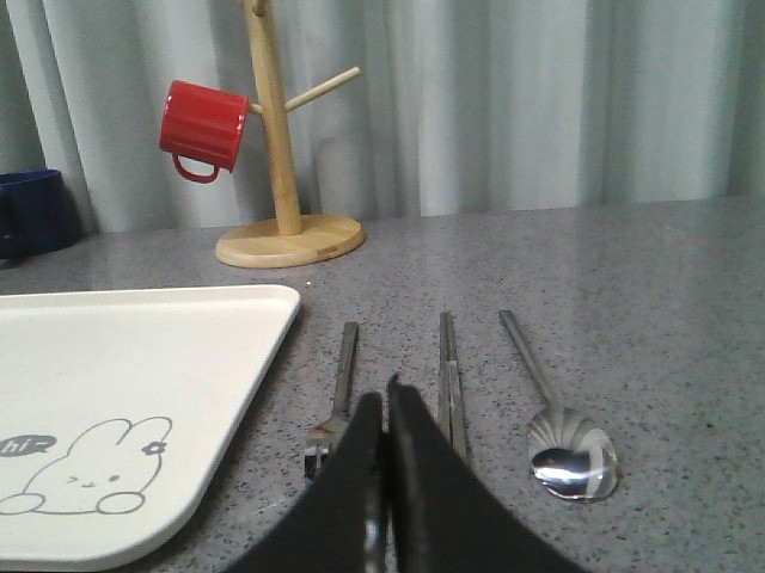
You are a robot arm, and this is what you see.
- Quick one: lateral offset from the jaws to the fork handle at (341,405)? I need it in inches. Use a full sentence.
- Laterally, the fork handle at (341,405) lies away from the gripper tips by 1.0 inches to the left.
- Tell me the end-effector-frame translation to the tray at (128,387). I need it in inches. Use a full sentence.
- The gripper should go 6.0 inches to the left, 4.5 inches down and 8.1 inches forward.
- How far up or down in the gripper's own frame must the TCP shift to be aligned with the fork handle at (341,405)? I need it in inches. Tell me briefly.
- Move 4.2 inches down.
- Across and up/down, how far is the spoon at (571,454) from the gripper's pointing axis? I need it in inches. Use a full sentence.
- Move the gripper 3.1 inches to the right and 3.5 inches down.
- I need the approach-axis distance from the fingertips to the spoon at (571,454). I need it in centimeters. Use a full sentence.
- Ignoring sideways offset, the spoon at (571,454) is ahead of the fingertips along the gripper's axis by 11.0 centimeters.
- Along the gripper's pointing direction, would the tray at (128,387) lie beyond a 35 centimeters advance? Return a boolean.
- false
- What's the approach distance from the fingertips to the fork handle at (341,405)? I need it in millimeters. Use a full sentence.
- Counting only the direction the gripper points, the fork handle at (341,405) is ahead of the jaw tips by 171 millimeters.
